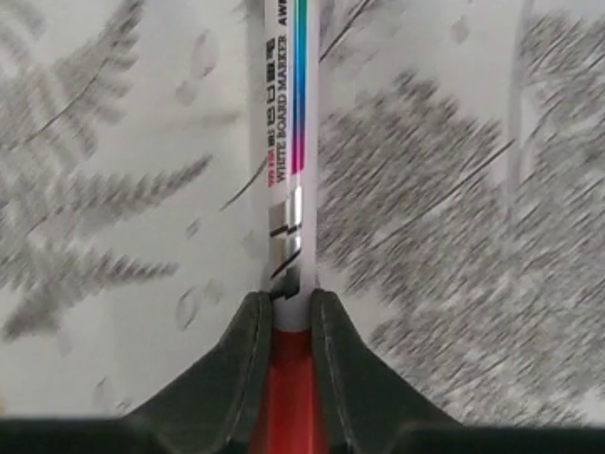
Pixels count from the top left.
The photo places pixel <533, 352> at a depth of 16 centimetres.
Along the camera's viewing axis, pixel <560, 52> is 13 centimetres out.
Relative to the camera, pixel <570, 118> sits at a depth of 14 centimetres.
